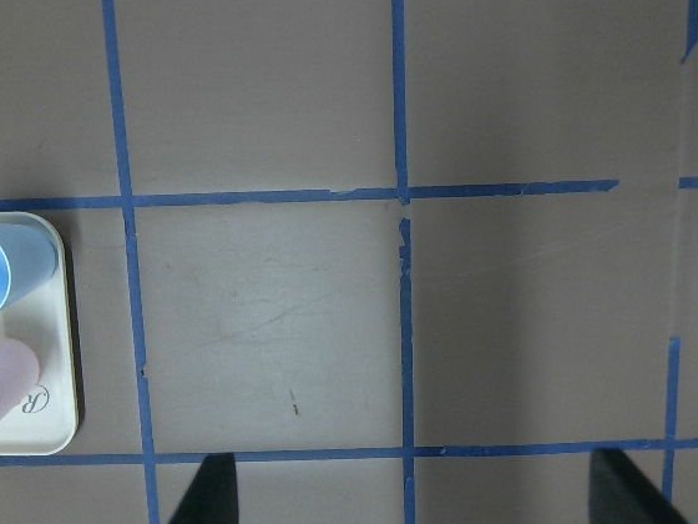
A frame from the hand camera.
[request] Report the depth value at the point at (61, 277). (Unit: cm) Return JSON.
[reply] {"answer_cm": 51.2}
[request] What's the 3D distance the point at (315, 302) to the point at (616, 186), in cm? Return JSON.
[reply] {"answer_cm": 28.0}
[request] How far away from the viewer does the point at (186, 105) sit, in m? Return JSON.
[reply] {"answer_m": 0.492}
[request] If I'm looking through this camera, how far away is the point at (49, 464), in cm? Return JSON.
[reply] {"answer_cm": 55.1}
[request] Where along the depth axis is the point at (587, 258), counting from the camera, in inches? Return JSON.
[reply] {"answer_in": 19.8}
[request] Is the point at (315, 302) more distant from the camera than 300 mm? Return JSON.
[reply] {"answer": true}
